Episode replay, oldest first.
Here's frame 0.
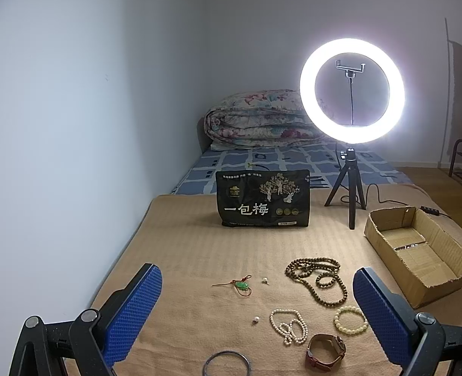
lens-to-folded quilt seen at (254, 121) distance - 1276 mm
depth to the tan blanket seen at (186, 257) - 512 mm
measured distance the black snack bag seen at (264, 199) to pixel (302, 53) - 1400 mm
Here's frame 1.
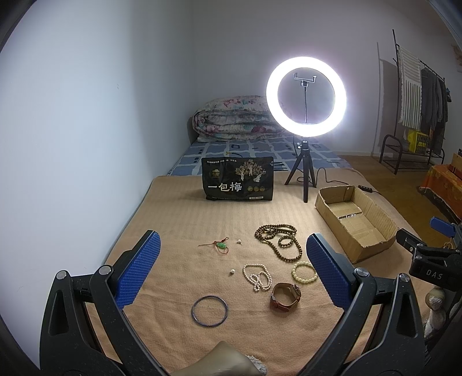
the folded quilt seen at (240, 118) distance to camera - 1253 mm
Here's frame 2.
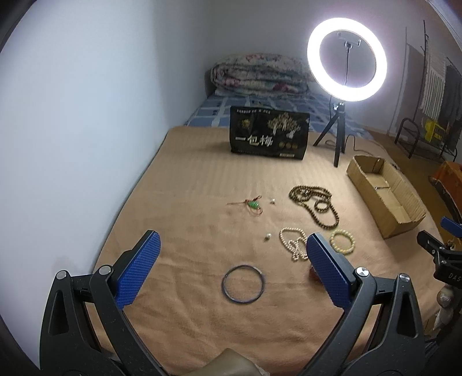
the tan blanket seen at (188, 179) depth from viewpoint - 458 mm
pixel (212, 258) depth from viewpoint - 298 mm
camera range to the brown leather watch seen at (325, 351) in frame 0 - 265 mm
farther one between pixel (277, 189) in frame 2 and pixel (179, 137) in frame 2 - pixel (179, 137) in frame 2
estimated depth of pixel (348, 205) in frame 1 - 511 mm
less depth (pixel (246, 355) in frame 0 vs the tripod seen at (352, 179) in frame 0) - pixel (246, 355) in frame 0
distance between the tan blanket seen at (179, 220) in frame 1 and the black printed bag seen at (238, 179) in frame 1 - 230 mm
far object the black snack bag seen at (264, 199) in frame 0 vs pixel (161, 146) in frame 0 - pixel (161, 146) in frame 0
